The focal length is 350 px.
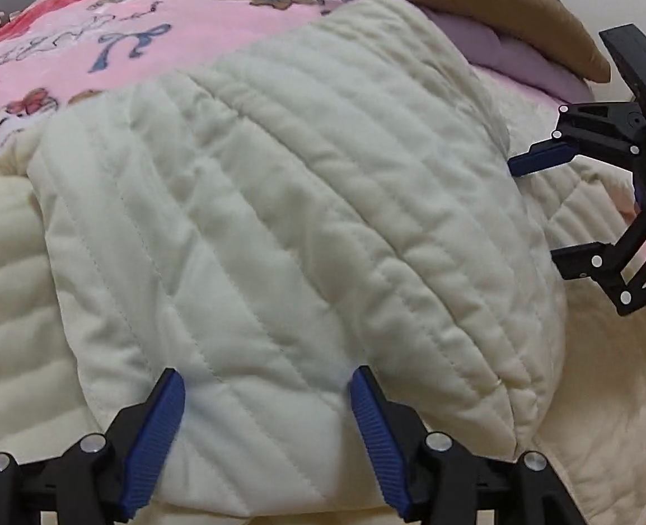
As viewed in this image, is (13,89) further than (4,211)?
Yes

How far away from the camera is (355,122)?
5.31 inches

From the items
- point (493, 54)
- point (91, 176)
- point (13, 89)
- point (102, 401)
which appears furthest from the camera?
point (493, 54)

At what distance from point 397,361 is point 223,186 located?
0.092 metres

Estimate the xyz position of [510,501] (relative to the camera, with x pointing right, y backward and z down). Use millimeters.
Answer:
(47, -57, 53)

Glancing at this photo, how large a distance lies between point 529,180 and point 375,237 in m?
0.210

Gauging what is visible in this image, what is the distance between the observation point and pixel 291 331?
0.115 meters

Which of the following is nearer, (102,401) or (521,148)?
(102,401)

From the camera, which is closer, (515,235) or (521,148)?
(515,235)

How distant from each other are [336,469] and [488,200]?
12.0 centimetres

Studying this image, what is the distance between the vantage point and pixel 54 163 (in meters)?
0.120

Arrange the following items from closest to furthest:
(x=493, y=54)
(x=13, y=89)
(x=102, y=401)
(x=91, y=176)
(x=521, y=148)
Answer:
(x=102, y=401) < (x=91, y=176) < (x=521, y=148) < (x=13, y=89) < (x=493, y=54)

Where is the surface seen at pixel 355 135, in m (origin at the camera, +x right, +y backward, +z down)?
(0.014, -0.131, -0.051)

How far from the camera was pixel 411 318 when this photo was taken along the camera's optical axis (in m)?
0.110

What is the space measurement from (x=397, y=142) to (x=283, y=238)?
0.062 metres

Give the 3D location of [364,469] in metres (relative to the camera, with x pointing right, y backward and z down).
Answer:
(0.017, -0.105, 0.071)

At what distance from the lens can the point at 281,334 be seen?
0.376ft

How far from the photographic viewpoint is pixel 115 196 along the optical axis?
0.396 feet

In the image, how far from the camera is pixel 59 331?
10.5 centimetres

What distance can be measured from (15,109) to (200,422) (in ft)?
1.508

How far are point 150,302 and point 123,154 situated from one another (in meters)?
0.071

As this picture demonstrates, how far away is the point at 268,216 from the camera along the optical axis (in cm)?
12.5

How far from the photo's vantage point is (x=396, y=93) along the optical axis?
0.490 feet
